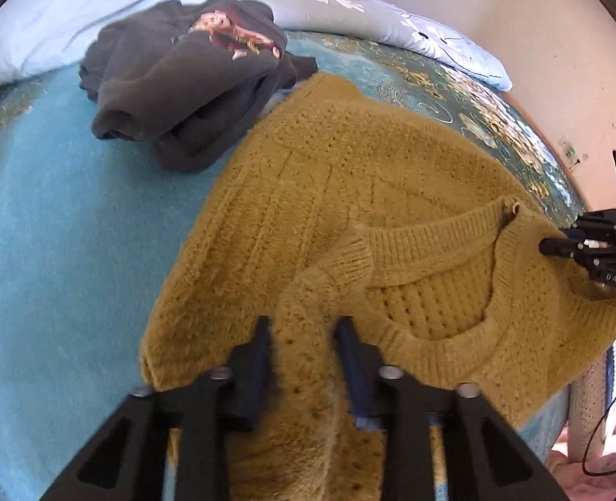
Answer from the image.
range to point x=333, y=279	12.6 cm
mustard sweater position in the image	x=345, y=176
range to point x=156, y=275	13.1 cm
